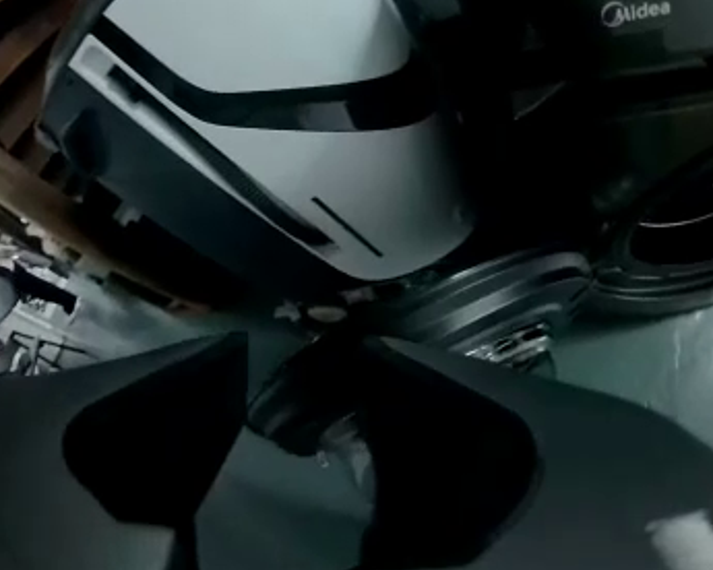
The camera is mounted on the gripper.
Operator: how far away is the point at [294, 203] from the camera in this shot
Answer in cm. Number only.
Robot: 52.4
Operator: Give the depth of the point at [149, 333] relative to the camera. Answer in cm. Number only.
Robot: 181.7
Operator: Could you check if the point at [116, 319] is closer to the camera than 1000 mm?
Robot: No.
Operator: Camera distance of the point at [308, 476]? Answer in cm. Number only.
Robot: 101.7
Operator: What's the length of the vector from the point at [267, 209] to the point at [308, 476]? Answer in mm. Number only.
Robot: 906
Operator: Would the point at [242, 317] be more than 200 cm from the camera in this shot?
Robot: No.
